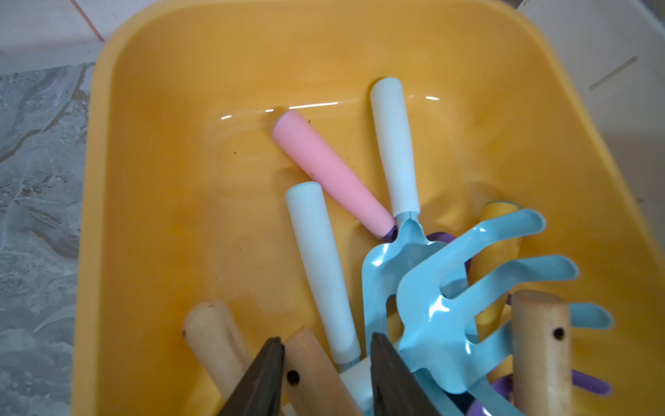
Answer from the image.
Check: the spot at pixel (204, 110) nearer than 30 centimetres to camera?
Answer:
Yes.
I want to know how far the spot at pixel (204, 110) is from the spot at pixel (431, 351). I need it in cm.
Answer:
Approximately 18.5 centimetres.
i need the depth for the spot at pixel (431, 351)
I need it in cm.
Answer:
Approximately 12.0 centimetres.
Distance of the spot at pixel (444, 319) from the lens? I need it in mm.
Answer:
Approximately 124 millimetres.
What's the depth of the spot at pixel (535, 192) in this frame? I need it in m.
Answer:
Approximately 0.149 metres.
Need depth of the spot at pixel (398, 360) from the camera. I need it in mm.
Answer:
Approximately 77 millimetres.
